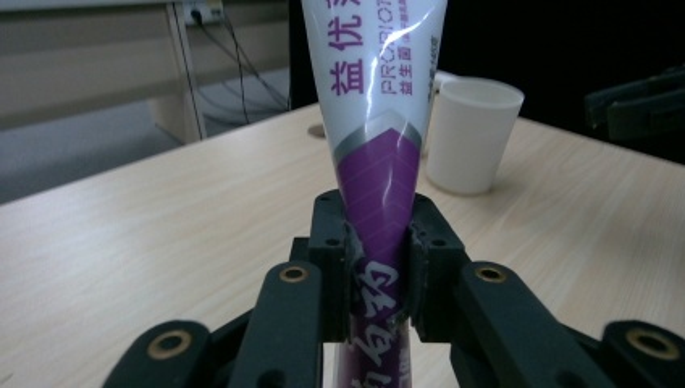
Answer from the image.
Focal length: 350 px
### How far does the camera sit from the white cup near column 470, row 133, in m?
Approx. 0.32 metres

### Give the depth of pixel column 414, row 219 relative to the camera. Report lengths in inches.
Approx. 3 inches

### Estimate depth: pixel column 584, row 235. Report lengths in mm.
Approx. 315 millimetres

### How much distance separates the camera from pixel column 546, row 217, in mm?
Approx. 336 millimetres

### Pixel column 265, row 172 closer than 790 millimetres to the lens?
Yes

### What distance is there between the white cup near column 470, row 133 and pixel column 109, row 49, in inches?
Approx. 55 inches

